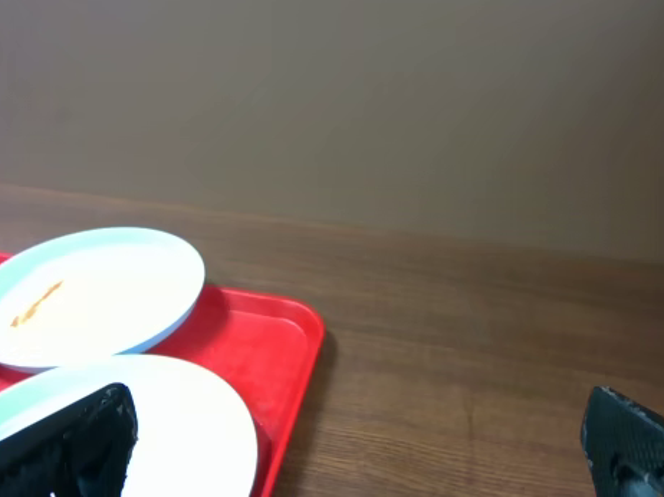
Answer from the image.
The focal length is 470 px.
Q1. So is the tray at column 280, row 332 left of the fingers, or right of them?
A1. Left

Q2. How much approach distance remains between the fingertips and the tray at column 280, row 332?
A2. 262 mm

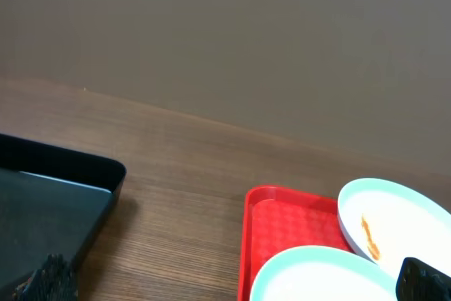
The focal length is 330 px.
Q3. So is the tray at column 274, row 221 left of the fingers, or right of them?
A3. Right

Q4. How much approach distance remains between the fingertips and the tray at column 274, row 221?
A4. 252 mm

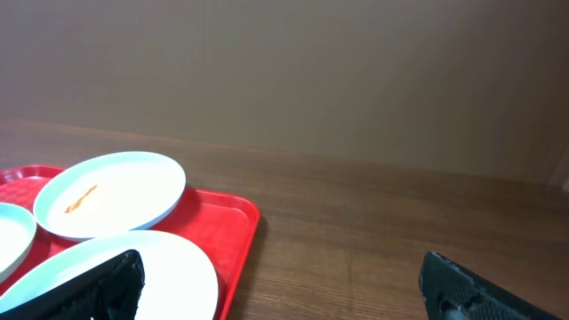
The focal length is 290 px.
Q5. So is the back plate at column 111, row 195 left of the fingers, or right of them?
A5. Left

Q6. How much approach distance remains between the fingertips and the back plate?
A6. 280 mm

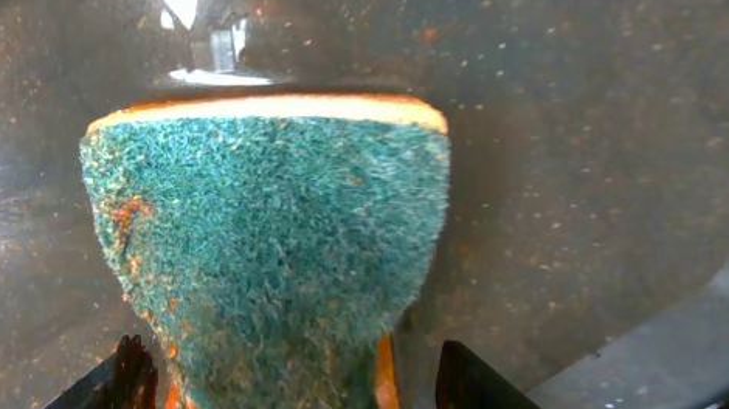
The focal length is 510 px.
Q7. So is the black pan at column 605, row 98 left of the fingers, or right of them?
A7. Right

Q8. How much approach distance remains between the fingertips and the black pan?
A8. 34 mm

